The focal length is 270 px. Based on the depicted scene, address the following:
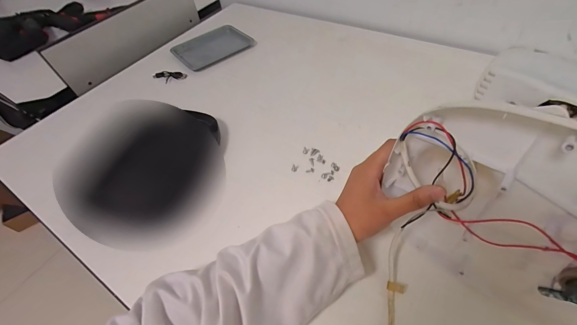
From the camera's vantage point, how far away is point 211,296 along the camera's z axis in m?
0.233

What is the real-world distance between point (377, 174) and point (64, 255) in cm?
142.4

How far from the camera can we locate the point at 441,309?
274mm

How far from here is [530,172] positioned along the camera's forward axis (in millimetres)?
212

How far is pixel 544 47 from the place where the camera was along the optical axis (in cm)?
48.4

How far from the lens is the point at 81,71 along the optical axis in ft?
1.846

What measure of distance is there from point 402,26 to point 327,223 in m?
0.545

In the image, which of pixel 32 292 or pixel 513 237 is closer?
pixel 513 237

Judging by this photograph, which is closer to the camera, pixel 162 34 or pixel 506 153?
pixel 506 153

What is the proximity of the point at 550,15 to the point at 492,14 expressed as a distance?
0.274 ft

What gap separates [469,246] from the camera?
289 mm

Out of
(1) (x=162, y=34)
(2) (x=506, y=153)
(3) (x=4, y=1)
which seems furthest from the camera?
(3) (x=4, y=1)

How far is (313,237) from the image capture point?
265 mm

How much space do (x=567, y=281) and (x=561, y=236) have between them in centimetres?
3.8

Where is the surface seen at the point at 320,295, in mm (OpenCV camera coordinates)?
(31, 130, 262)

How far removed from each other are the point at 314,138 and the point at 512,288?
29.7 centimetres

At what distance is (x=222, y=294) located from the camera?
9.20 inches

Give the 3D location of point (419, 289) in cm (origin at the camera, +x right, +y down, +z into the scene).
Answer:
(14.1, 13.6, 28.6)

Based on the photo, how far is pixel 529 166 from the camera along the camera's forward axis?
21.1 centimetres

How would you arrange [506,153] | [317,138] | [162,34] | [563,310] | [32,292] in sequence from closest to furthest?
[506,153]
[563,310]
[317,138]
[162,34]
[32,292]

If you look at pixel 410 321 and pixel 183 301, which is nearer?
pixel 183 301

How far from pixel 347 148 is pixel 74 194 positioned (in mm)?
416

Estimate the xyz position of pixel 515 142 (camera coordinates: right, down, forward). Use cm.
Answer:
(18.0, -1.6, 21.2)
